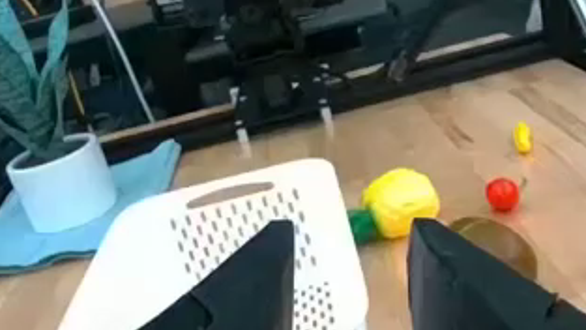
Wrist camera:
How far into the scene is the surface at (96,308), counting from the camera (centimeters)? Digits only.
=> 33.4
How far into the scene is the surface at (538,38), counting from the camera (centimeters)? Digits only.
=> 75.1
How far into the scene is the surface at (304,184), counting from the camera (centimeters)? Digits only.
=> 40.5
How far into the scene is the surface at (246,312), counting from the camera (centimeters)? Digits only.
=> 7.1
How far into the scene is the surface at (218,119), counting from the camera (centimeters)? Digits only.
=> 79.1
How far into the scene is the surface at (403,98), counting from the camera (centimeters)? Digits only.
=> 73.3
